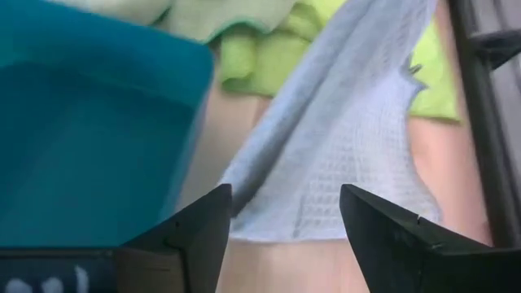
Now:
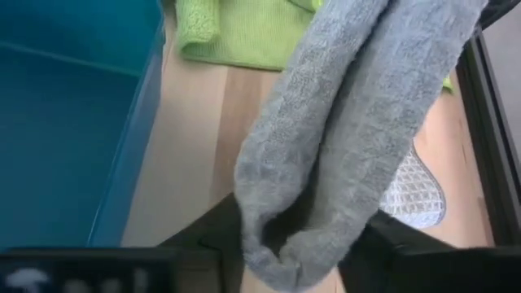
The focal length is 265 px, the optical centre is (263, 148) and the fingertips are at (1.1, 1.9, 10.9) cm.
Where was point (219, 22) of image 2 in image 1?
[254, 62]
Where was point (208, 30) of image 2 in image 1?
[245, 68]
